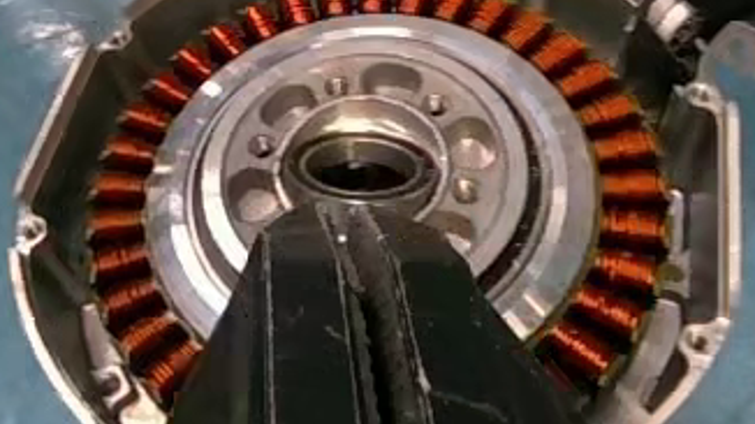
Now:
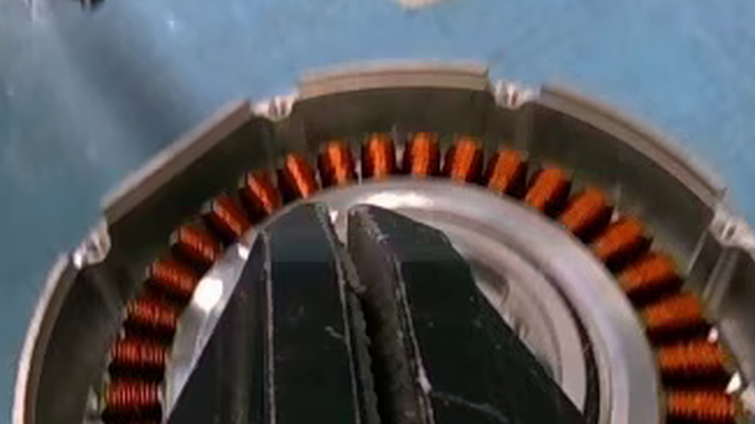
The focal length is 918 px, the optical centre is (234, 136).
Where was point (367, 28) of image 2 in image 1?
out of view
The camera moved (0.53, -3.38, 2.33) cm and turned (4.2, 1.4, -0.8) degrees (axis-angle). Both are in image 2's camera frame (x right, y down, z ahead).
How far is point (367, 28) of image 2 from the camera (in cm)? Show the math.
Same point in image 1: out of view, so can't triangulate
Depth by eye ≈ 18.5 cm
